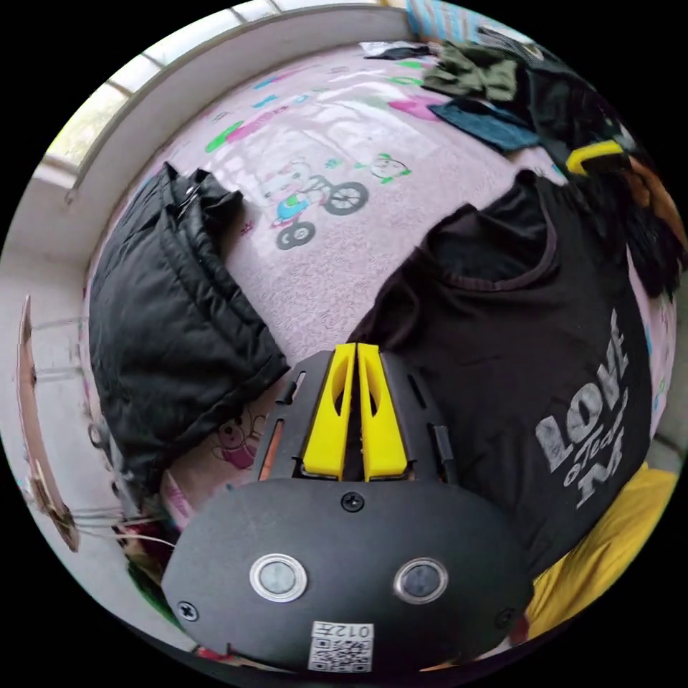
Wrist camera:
Q1. Find the distance between the point at column 425, row 292 and the camera. (Unit: inches)
A1. 8.4

Q2. The point at column 496, row 278 is how far from the camera? (Unit: inches)
A2. 7.1

Q3. What is the depth value of the point at column 362, row 294? (Unit: inches)
A3. 8.6

Q4. What's the depth of the point at column 458, row 203 in this frame? (Unit: inches)
A4. 7.7

